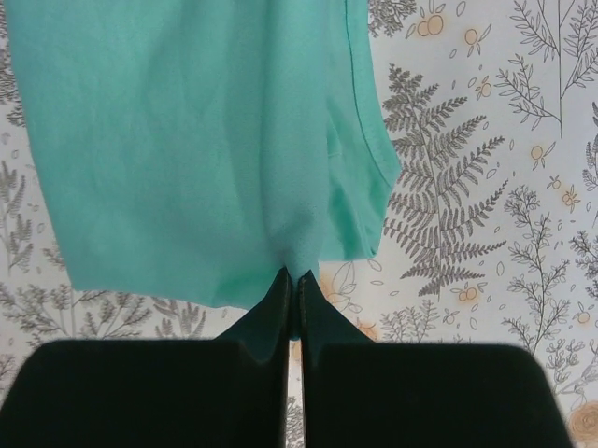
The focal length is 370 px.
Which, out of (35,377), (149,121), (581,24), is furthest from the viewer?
(581,24)

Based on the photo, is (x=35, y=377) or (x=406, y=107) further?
(x=406, y=107)

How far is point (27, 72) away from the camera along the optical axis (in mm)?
196

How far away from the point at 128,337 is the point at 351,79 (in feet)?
0.75

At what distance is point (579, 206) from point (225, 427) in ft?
0.99

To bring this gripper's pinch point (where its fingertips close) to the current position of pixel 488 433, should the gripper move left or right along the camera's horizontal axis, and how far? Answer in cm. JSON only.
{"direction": "right", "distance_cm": 1.6}

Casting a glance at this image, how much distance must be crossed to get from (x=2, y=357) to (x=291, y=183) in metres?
0.25

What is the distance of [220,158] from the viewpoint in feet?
0.64

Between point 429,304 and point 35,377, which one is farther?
point 429,304

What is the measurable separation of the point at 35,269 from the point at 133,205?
0.310 ft

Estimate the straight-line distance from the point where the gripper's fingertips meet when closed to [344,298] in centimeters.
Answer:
11.8

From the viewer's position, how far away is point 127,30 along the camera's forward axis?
18.8 cm

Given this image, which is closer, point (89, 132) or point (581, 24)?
point (89, 132)

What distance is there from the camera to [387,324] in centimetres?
26.6

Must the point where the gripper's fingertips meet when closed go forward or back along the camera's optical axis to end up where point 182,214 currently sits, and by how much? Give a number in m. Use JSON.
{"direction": "forward", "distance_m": 0.057}

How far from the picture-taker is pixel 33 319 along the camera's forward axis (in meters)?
0.25

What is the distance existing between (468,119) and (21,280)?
1.028 feet

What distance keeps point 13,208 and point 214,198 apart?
0.14m

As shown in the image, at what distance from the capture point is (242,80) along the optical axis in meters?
0.18

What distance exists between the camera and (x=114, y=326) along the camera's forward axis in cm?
25.3

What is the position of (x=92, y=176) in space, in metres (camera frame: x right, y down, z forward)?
(-0.118, -0.029, 0.207)

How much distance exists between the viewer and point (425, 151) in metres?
0.24

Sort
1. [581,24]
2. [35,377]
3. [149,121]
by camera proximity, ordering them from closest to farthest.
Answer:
[35,377] → [149,121] → [581,24]

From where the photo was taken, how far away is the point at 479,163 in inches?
9.55

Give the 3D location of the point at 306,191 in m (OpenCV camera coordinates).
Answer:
(0.003, -0.016, 0.160)

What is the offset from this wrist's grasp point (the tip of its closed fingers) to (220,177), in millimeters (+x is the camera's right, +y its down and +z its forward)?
(-41, -46, 48)

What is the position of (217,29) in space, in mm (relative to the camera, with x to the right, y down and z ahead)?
(-42, -101, 184)
